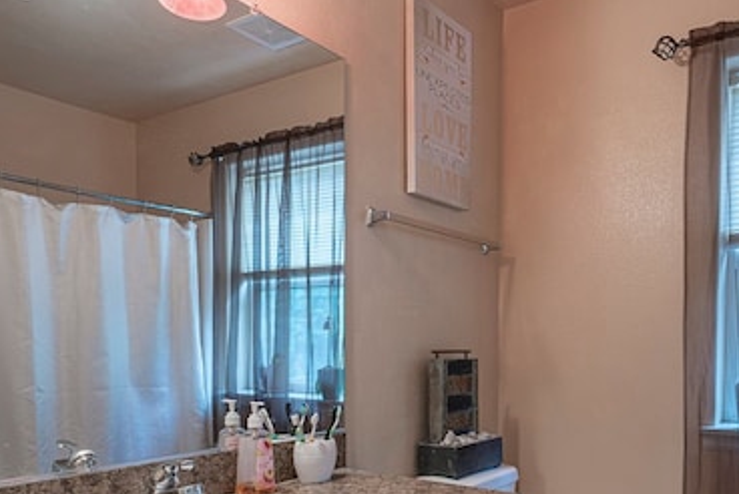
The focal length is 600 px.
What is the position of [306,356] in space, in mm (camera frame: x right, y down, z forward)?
(-166, 303, 1638)

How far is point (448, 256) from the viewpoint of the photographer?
85.1 inches

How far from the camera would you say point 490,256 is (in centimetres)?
242

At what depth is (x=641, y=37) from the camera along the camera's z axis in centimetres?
218

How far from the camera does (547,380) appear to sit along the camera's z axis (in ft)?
7.42

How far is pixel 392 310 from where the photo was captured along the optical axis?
6.20 feet

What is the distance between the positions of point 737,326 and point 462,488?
3.77 ft

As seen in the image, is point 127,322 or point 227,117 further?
point 227,117

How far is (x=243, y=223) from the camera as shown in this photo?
1561 mm

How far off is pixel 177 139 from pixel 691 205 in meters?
1.60

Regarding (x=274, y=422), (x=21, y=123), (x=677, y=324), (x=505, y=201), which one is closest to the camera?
(x=21, y=123)

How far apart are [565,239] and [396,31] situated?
0.98m

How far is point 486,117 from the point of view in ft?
7.95

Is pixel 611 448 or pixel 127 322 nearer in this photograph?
pixel 127 322

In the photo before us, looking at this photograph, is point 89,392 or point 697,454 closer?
point 89,392

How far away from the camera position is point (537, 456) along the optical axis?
2.25 meters

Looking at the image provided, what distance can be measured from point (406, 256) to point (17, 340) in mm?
1131

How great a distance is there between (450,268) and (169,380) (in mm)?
1120

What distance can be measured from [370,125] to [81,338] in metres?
1.02

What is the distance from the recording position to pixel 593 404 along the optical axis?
2127 millimetres

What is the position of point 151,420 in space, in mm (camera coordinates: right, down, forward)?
(-454, 372, 1296)

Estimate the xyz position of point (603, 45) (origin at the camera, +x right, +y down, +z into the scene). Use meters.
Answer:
(0.90, -0.76, 2.28)

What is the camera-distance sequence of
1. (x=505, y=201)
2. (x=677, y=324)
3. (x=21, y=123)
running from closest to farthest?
(x=21, y=123), (x=677, y=324), (x=505, y=201)
